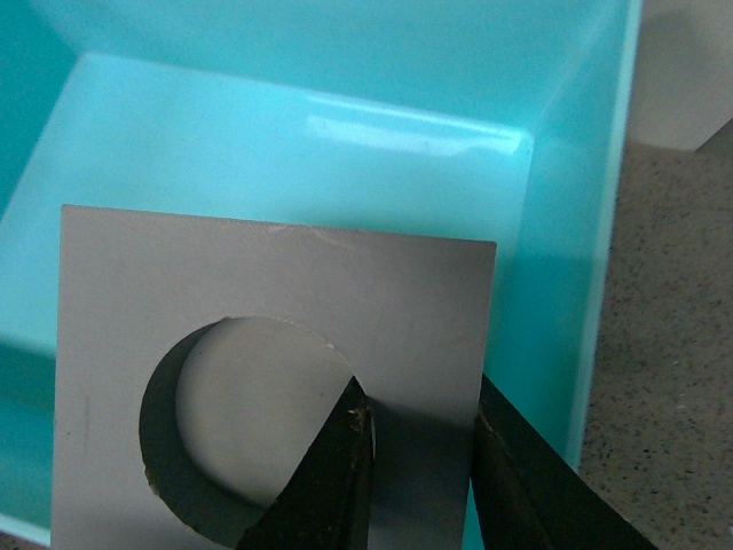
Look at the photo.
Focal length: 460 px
The direct distance between the surface at (379, 213) and the surface at (558, 470) works out to 196mm.
The direct distance between the surface at (684, 438) and the surface at (369, 31) works out to 244mm.
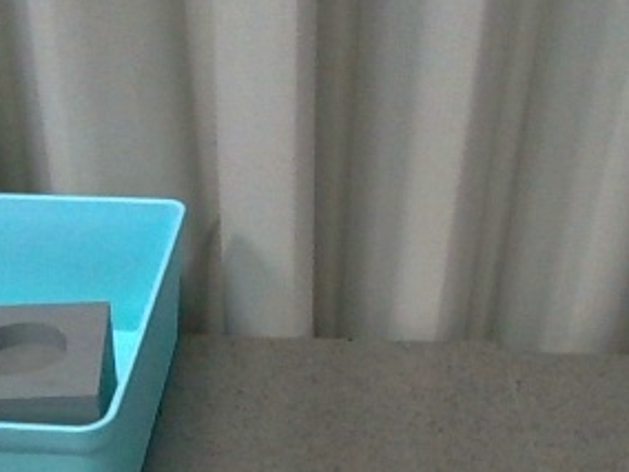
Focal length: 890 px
The direct distance between the surface at (561, 335) and the surface at (328, 349) works out to 177mm.
The direct distance between the surface at (91, 402) and the surface at (623, 54) works out to 383mm.
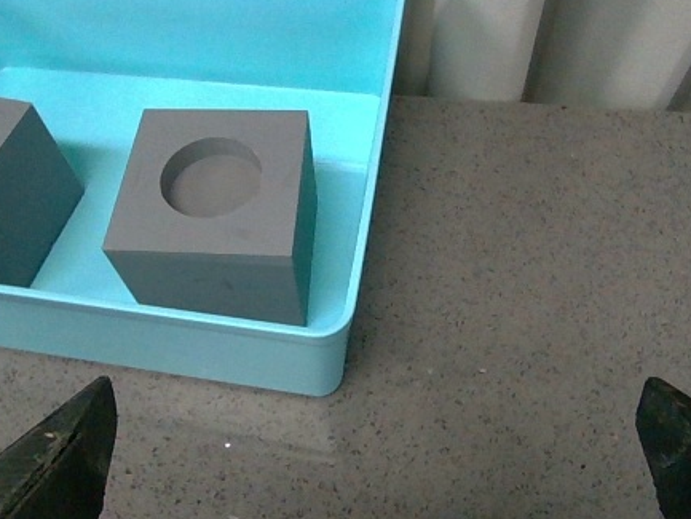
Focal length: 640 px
The direct distance between the surface at (31, 377) and the surface at (497, 3) works out to 345mm.
The direct distance between the surface at (426, 118) and the surface at (651, 246) works out to 161mm.
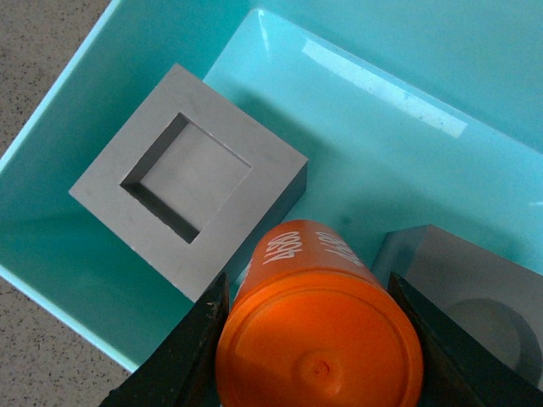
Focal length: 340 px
The direct distance between the surface at (322, 216) and the surface at (210, 319) works out to 164mm.
The direct distance between the surface at (147, 344) and the surface at (367, 142) works out to 184mm.
